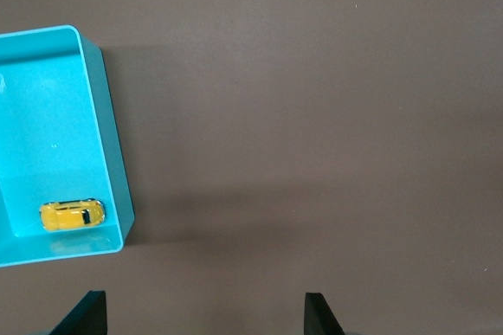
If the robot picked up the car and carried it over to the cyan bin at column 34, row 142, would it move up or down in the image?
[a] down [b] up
b
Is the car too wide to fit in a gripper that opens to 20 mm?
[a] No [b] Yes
b
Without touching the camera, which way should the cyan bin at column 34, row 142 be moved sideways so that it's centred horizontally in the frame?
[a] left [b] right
b
